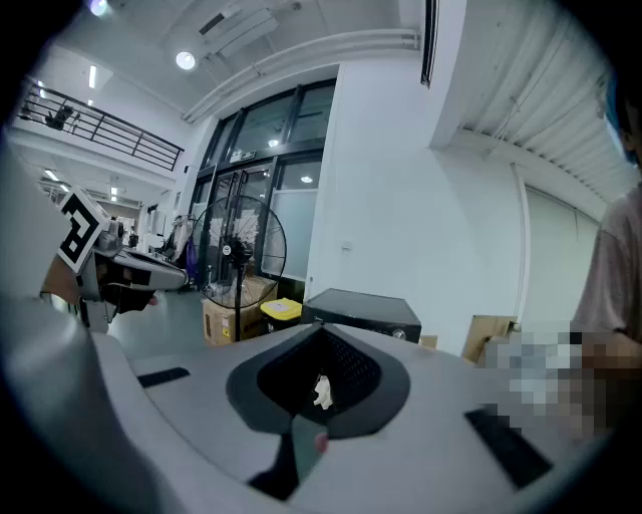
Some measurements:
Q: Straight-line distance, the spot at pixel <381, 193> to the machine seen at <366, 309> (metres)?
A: 1.10 meters
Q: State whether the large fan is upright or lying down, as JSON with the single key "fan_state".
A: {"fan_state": "upright"}
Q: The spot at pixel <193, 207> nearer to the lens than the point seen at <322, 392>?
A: no
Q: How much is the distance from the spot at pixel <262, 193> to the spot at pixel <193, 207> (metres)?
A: 2.55 meters
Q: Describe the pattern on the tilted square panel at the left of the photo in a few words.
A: blocky black-and-white marker pattern
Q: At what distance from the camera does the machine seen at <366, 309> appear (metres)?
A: 0.75 meters
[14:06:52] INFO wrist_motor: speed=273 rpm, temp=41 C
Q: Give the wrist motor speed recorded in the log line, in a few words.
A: 273 rpm
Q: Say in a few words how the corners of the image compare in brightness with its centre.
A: much darker, nearly black
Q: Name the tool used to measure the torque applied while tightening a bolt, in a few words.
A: a torque wrench
